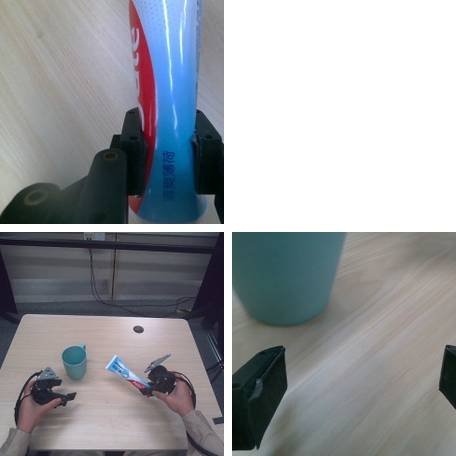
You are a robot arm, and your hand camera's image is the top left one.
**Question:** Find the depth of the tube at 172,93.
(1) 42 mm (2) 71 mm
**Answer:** 2

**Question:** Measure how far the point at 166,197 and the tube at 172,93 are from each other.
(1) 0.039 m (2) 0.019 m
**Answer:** 1

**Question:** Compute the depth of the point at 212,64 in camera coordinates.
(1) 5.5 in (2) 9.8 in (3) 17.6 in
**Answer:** 1

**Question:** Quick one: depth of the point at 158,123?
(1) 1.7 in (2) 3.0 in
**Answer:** 2

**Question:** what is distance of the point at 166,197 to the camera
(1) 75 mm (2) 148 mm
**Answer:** 1

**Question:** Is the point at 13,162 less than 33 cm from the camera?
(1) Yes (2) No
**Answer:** 1

